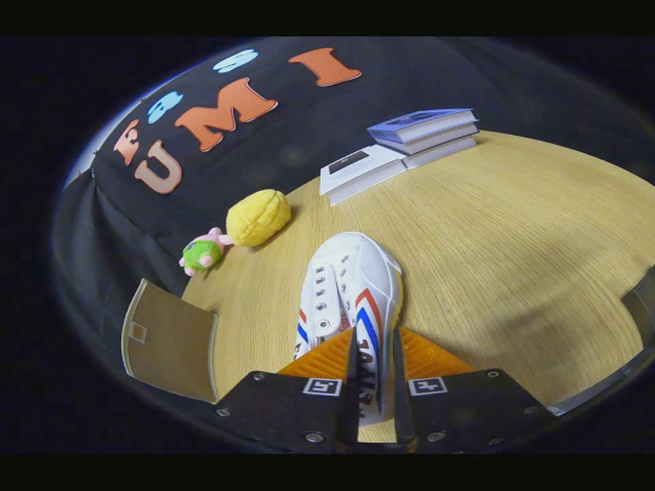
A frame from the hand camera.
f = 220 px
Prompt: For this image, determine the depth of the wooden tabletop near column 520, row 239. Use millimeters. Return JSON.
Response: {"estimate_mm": 127}

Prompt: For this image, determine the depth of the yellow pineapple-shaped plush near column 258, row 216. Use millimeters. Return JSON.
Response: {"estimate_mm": 386}

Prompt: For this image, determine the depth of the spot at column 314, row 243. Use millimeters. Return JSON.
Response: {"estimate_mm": 319}

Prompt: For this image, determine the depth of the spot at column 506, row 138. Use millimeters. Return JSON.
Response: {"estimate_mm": 259}

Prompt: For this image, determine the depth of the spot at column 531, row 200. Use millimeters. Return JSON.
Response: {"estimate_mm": 141}

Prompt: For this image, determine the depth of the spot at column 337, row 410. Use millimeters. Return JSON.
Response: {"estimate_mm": 56}

